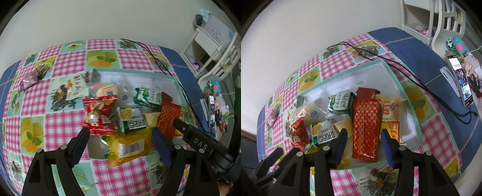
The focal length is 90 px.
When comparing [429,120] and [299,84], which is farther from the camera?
[299,84]

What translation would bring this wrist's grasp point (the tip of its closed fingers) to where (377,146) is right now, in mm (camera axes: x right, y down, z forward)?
(25, 36, 27)

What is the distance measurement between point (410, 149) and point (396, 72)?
19.3 centimetres

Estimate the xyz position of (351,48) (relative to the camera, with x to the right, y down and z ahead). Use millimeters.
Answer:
(-47, -231, 318)

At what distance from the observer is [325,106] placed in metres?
0.24

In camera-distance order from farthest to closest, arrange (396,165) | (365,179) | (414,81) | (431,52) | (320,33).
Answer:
(320,33) > (431,52) > (414,81) > (365,179) > (396,165)

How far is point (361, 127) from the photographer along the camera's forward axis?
0.17 m

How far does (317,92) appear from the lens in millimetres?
267

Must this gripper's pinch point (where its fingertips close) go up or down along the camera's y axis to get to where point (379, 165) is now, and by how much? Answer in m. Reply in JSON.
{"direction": "down", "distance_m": 0.086}

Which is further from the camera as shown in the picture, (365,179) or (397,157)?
(365,179)

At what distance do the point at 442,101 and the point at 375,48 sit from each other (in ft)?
0.93

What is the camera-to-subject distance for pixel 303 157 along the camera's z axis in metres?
0.06

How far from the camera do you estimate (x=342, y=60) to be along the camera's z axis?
29.6 cm

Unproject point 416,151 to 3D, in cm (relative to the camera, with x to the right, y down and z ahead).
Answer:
(11.0, 9.4, 15.4)

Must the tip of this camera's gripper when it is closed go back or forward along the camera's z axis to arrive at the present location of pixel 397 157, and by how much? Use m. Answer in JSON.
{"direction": "back", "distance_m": 0.064}

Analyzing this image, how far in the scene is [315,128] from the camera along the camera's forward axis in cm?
18.8

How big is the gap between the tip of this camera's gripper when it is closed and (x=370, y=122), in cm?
3.5

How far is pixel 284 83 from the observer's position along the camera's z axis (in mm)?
359

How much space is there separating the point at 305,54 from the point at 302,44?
0.06 metres

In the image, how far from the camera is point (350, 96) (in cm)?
18.7

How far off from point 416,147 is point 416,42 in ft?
1.29

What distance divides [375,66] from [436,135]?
0.775 ft

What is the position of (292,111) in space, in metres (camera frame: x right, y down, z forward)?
(-0.240, 0.017, 0.250)

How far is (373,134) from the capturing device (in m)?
0.16

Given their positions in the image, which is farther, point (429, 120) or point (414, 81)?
point (414, 81)

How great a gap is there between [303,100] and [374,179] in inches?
12.03

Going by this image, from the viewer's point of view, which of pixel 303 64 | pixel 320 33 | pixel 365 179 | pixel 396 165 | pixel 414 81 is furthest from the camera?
pixel 303 64
